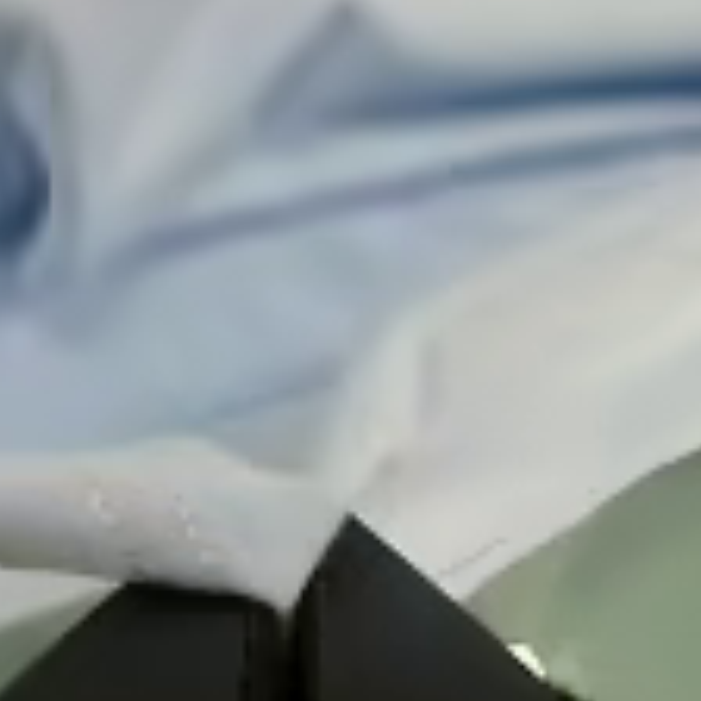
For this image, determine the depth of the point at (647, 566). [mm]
It's about 390mm away.
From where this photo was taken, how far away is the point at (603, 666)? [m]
Maybe 0.390m.
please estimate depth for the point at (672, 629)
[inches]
Roughly 15.7in from the viewpoint.
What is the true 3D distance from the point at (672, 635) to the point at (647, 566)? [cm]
Somewhere around 2.4cm.
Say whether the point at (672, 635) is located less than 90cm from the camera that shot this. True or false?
true
